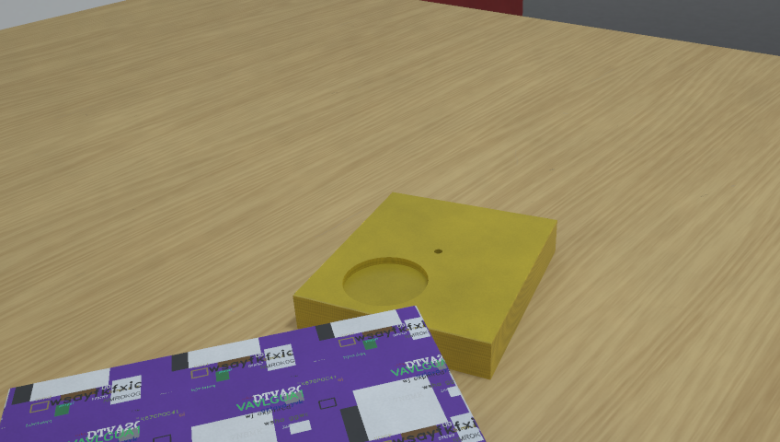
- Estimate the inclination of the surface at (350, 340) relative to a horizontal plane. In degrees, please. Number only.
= 0
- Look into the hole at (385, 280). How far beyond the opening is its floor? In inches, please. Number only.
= 0.2
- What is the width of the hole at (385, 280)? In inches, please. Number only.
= 1.8
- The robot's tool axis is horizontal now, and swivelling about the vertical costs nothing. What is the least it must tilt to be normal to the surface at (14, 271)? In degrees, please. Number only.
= 90
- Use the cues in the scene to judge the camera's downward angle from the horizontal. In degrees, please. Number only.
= 30
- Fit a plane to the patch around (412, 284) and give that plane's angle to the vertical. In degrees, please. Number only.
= 90
